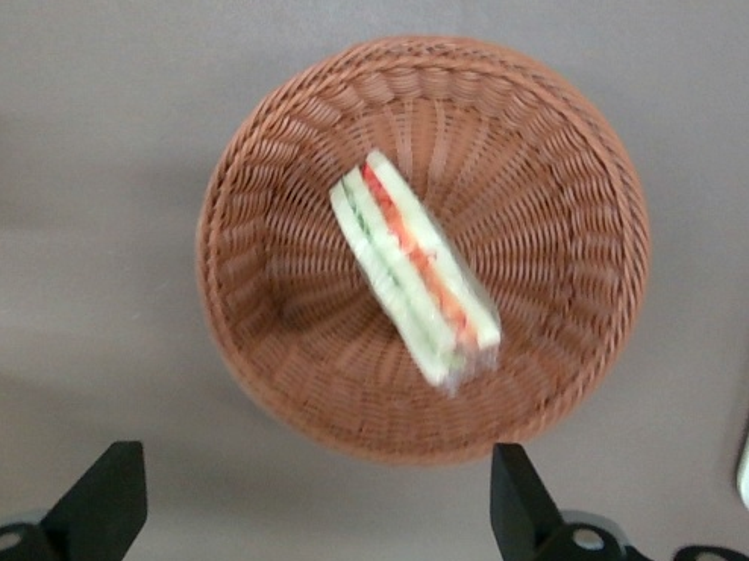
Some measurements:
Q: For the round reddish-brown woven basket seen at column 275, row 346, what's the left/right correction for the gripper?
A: 0.054 m left.
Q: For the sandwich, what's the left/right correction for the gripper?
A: 0.042 m right.
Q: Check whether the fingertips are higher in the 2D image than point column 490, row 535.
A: Yes.
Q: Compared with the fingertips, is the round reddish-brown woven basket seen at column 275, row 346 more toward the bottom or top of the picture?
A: Top.
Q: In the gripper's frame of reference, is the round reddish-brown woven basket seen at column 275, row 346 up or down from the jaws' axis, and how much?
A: 0.054 m down.
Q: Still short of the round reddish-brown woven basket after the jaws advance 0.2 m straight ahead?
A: Yes.
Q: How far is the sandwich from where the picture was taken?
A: 0.343 m.
